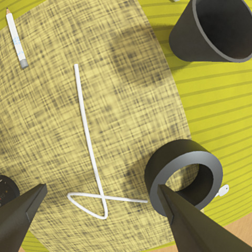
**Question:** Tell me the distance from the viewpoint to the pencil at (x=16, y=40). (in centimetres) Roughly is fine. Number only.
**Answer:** 17

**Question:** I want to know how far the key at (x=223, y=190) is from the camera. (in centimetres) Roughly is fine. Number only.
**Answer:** 26

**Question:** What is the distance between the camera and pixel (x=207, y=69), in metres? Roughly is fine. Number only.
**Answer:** 0.21

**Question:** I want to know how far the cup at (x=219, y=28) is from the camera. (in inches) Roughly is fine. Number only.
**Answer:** 6

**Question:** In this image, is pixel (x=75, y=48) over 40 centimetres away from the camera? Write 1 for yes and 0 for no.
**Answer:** 0

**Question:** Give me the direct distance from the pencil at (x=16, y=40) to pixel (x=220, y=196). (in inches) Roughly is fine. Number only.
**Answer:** 17

